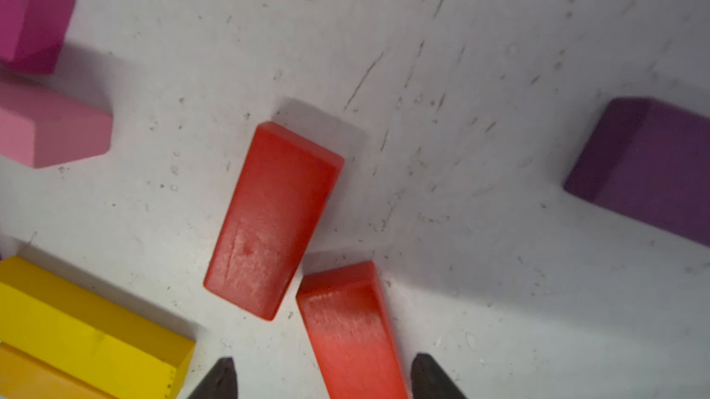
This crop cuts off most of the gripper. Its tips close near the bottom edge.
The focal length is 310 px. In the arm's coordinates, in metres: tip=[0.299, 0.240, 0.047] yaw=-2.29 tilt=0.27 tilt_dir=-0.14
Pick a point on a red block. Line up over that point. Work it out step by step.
Red block: at (351, 348)
Spot straight below the gripper: (330, 335)
Offset right in the image: about 0.008 m
Offset up in the image: about -0.004 m
Image right, in the arm's axes = (cos(yaw), sin(yaw)) = (cos(-2.29), sin(-2.29)) = (-0.659, -0.752)
Image up, in the arm's axes = (-sin(yaw), cos(yaw)) = (0.752, -0.659)
Move = offset right * image right + offset up * image up = 0.008 * (-0.659, -0.752) + (-0.004) * (0.752, -0.659) = (-0.008, -0.003) m
Goal = tip + move = (0.299, 0.240) + (-0.008, -0.003) = (0.291, 0.237) m
Distance to move = sqrt((-0.008)^2 + (-0.003)^2) = 0.009 m
Lined up already (within 0.02 m)? 0.009 < 0.02, so yes
